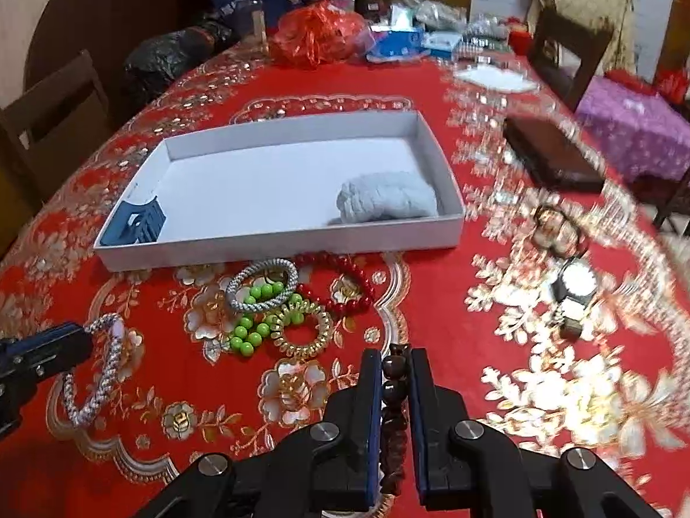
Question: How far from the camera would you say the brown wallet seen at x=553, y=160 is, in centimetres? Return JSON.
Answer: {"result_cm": 38.5}

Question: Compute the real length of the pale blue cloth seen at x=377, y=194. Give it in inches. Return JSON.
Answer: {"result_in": 3.1}

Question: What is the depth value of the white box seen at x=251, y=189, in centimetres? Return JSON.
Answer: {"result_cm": 35.9}

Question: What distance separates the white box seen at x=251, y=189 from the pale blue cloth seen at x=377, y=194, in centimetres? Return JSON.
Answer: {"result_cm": 16.3}

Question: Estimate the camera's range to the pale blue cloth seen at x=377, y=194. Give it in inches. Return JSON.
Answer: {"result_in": 10.8}

